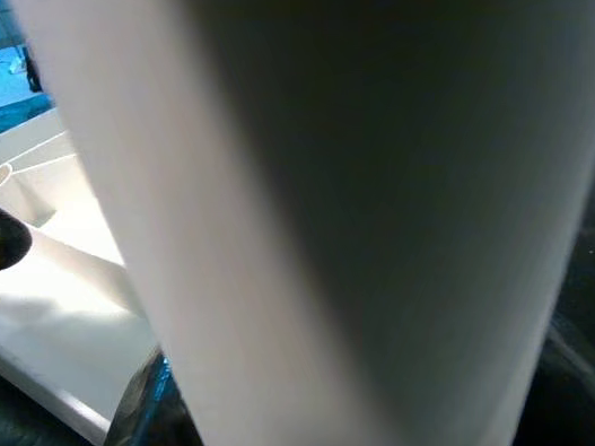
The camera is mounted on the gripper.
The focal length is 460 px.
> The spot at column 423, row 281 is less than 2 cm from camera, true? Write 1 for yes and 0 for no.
0
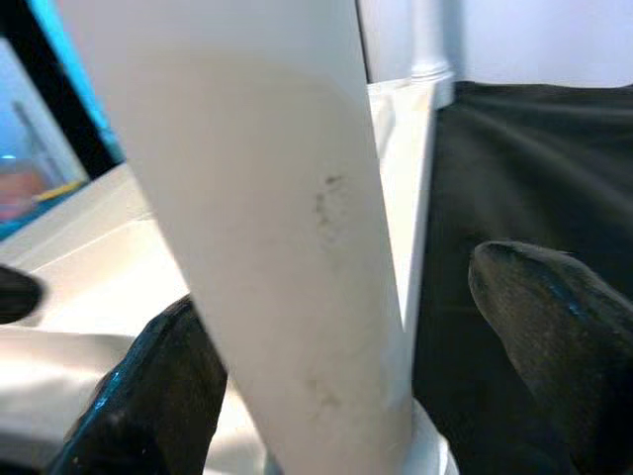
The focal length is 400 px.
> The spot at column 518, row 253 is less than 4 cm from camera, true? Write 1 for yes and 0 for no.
0
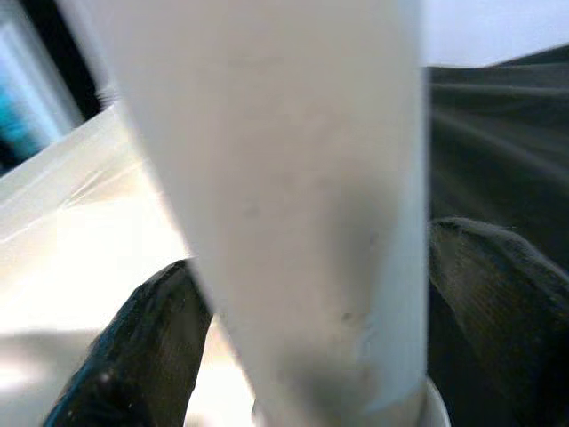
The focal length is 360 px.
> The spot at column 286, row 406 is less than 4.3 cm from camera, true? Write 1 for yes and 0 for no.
0
